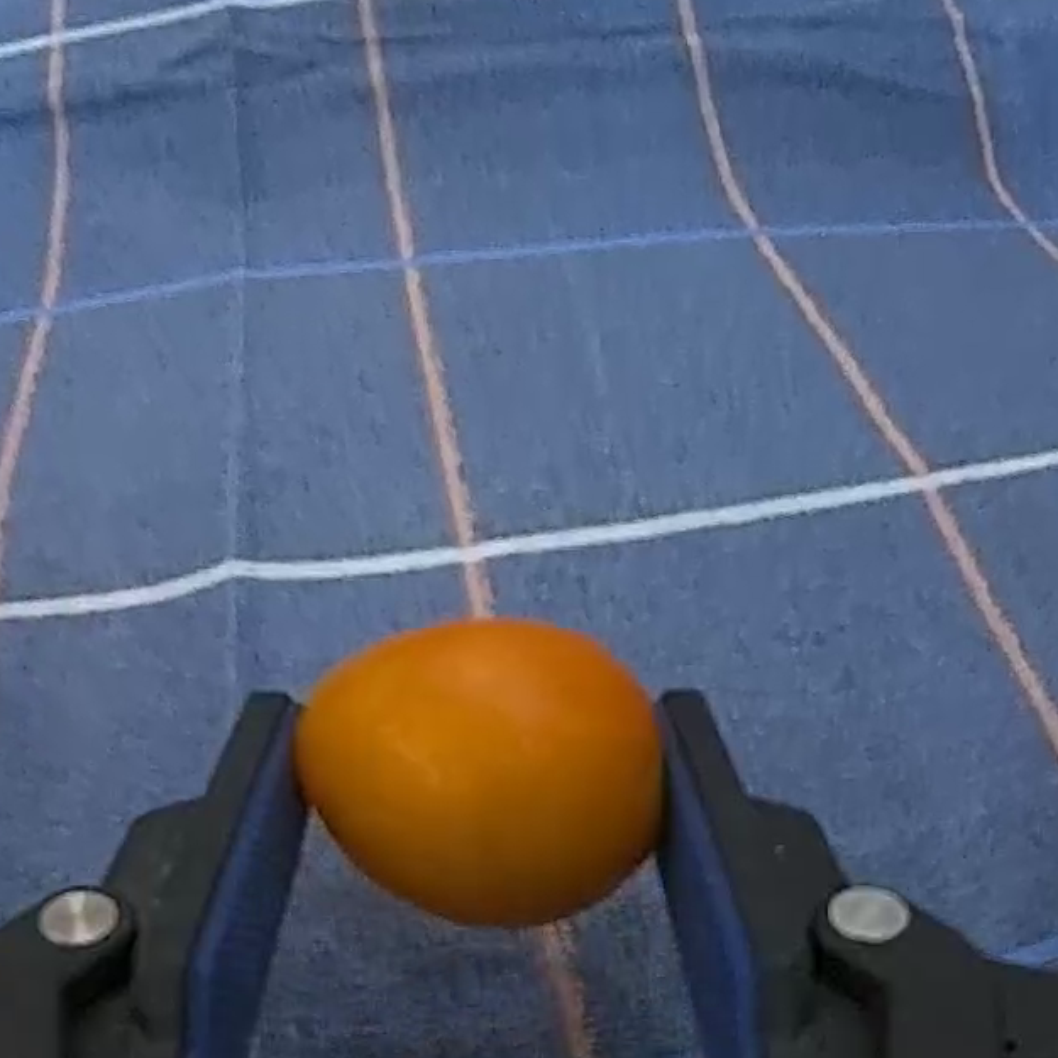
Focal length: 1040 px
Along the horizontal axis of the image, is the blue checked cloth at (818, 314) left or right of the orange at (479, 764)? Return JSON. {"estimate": "right"}
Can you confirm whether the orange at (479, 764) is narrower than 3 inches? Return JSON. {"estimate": true}
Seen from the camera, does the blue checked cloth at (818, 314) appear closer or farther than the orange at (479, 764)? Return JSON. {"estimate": "farther"}
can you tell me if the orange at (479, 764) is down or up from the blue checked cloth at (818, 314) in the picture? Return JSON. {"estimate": "down"}
